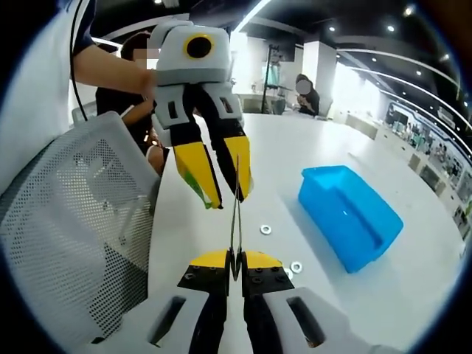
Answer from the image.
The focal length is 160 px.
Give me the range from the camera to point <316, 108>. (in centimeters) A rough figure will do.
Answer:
194cm
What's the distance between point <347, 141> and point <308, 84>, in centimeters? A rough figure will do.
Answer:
174cm
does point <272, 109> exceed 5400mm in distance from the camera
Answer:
nope
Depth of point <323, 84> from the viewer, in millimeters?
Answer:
3054mm
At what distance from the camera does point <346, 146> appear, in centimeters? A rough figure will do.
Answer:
51cm
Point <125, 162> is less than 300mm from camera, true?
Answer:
yep
